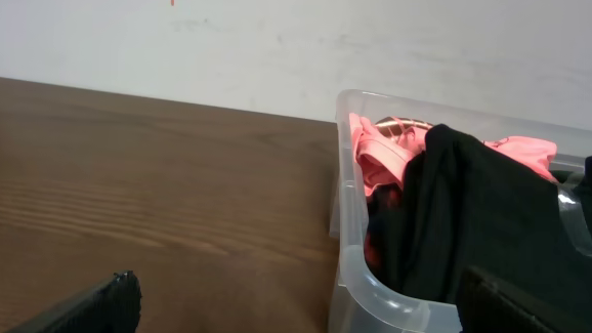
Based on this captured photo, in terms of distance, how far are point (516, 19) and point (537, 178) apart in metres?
0.437

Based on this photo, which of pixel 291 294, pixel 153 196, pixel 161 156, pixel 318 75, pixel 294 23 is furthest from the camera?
pixel 318 75

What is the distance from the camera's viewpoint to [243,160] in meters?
0.463

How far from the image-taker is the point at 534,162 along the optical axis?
0.945 feet

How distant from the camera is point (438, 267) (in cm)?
17.6

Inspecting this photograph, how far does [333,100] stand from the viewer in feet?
1.955

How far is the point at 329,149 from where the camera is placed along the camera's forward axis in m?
0.528

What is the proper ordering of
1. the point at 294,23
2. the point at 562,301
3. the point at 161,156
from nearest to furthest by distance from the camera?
1. the point at 562,301
2. the point at 161,156
3. the point at 294,23

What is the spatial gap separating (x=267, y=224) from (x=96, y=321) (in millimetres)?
285

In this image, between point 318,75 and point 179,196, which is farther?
point 318,75

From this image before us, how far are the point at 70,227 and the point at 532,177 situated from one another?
0.385m

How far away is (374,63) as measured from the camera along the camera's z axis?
1.837 feet

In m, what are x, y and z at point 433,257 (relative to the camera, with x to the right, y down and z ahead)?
(0.074, 0.049, 0.178)

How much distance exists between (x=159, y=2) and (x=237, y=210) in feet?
1.222

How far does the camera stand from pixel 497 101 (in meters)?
0.597

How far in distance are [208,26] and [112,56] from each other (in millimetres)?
180

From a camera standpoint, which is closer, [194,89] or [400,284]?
[400,284]

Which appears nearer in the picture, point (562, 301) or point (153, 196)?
point (562, 301)

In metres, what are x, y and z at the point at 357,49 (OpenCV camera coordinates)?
(0.102, -0.192, 0.549)

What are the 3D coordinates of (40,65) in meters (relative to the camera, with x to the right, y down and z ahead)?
(-0.449, -0.178, 0.571)

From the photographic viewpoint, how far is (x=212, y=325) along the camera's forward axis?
251 mm

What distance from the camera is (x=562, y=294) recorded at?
0.570 feet

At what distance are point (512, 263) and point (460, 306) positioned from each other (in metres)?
0.127
